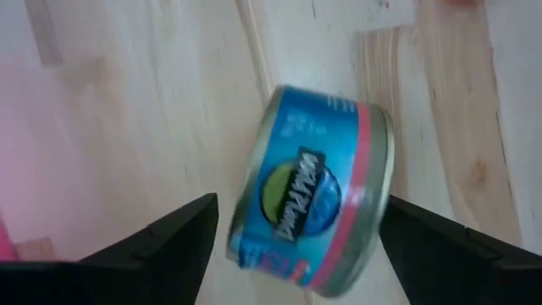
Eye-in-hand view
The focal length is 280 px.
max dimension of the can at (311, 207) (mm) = 68
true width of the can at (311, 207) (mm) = 43
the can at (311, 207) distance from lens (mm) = 83
